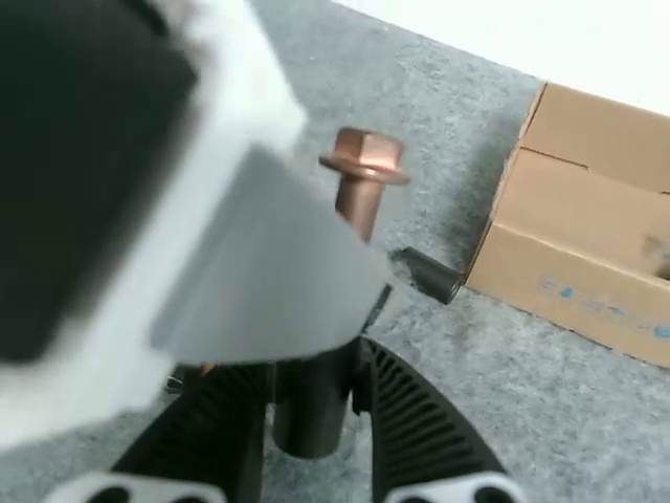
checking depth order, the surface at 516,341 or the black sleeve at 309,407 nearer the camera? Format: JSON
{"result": "black sleeve at 309,407"}

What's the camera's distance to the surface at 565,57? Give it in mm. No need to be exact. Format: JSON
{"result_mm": 402}

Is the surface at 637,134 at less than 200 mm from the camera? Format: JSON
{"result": false}

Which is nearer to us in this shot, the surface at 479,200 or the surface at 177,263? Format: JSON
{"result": "surface at 177,263"}

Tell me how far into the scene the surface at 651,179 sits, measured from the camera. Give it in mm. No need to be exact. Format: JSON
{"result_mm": 323}

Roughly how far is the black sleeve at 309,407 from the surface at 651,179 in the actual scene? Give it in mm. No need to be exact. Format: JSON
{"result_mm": 315}

